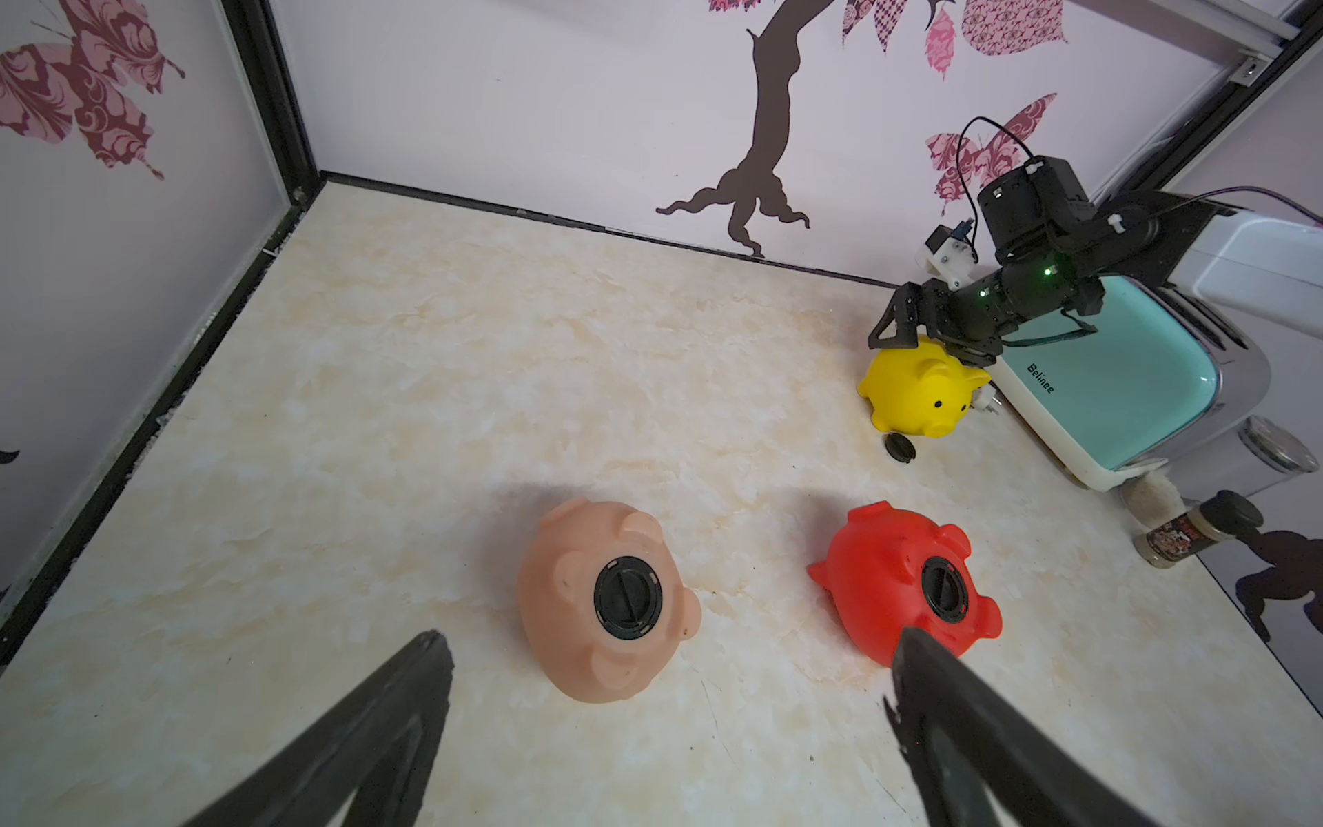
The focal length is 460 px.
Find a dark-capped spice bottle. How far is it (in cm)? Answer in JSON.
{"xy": [1196, 529], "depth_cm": 51.6}
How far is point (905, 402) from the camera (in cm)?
53.6
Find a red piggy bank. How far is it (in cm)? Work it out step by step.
Location: (893, 573)
Edge pixels: (840, 616), (970, 550)
Size in pixels = √((970 − 840)² + (616 − 550)²) = 146 px
Real size ≈ 11.0 cm
Distance = focal length × real size / size in pixels = 460 × 11.0 / 146 = 34.7 cm
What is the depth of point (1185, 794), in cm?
39.1
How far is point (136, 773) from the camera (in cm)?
25.1
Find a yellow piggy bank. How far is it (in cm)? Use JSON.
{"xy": [916, 386], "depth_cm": 52.3}
